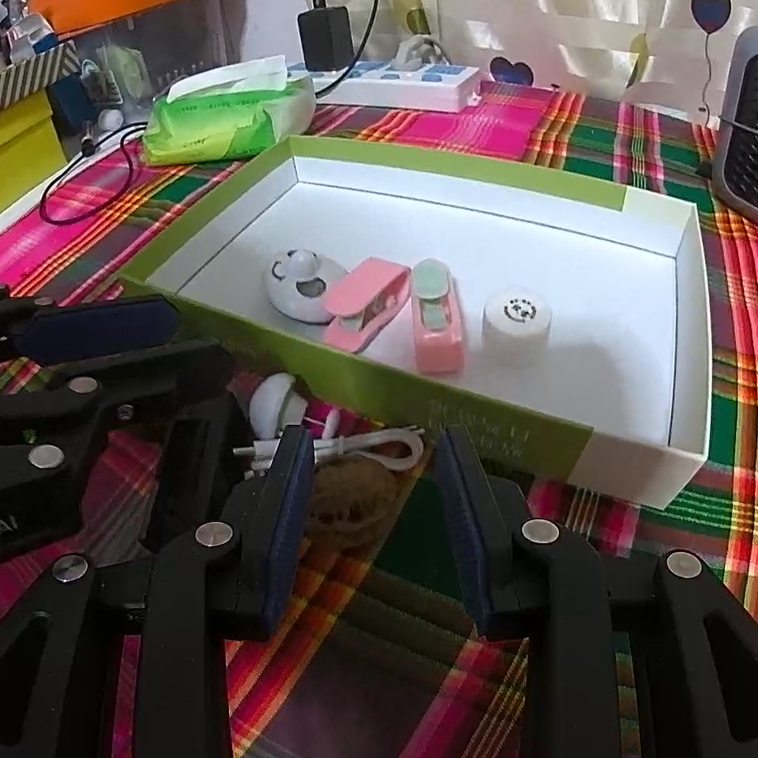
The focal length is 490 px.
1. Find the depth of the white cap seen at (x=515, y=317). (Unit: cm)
18.1
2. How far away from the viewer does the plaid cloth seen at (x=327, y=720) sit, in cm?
10.1
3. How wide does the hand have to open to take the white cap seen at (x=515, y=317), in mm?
26
